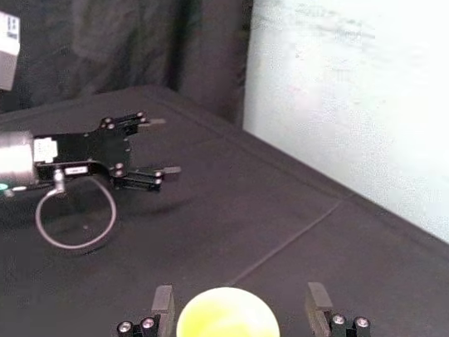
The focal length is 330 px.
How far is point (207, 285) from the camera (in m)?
0.357
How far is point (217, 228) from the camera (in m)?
0.428
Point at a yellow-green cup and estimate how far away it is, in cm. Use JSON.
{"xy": [226, 325], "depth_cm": 23.5}
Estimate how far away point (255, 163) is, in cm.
55.8
